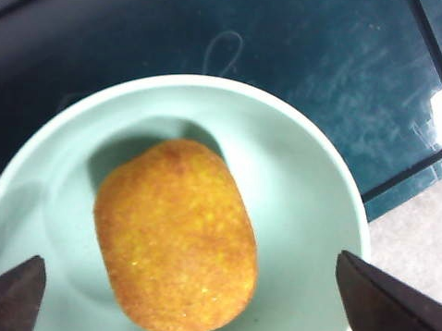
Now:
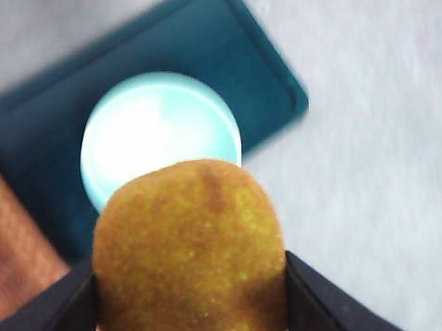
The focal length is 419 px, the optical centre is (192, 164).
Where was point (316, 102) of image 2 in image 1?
out of view
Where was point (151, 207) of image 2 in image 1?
moved
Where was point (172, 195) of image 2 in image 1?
moved
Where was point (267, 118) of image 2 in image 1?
[396, 162]
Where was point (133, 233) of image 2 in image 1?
moved
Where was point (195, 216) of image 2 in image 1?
moved
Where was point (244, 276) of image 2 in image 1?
moved
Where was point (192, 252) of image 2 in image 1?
moved
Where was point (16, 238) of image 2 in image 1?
out of view
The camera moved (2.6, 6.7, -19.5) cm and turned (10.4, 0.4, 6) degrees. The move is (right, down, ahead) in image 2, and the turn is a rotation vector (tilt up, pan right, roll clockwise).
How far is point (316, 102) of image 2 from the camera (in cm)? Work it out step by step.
Same point in image 1: out of view, so can't triangulate
Depth by eye ≈ 40.3 cm
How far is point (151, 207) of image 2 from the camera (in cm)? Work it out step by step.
Same point in image 1: it moved, so can't triangulate
Depth by eye ≈ 10.6 cm
